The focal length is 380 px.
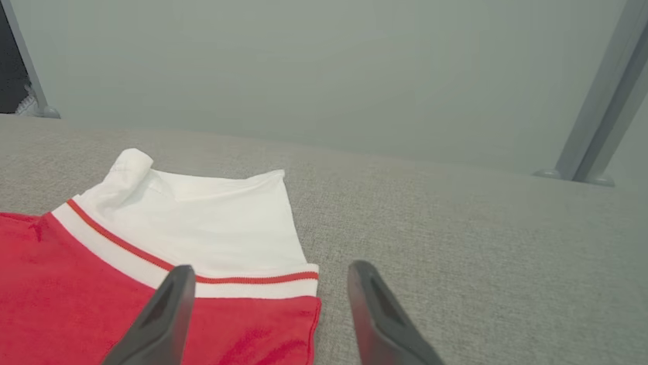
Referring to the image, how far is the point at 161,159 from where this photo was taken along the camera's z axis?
11.79 inches

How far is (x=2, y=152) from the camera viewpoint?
0.303m

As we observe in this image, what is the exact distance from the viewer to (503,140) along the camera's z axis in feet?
1.950

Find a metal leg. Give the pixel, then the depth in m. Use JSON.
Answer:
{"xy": [637, 55], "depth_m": 0.513}

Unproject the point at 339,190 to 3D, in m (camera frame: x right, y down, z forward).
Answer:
(0.010, 0.006, 0.274)

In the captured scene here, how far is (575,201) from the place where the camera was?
286mm

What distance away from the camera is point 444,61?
554mm

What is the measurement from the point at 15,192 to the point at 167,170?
0.108 metres

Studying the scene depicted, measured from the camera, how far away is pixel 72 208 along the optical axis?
0.641 ft

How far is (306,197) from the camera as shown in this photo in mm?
262

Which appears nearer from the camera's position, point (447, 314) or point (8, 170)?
point (447, 314)

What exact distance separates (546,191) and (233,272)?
9.28 inches

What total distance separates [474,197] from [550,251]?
6.0 cm

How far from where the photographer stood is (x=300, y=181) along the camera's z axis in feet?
0.924

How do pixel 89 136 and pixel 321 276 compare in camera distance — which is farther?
pixel 89 136

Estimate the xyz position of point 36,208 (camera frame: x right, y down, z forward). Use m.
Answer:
(-0.190, 0.016, 0.228)

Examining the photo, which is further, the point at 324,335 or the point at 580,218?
the point at 580,218

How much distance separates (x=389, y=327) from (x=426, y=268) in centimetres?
13.7
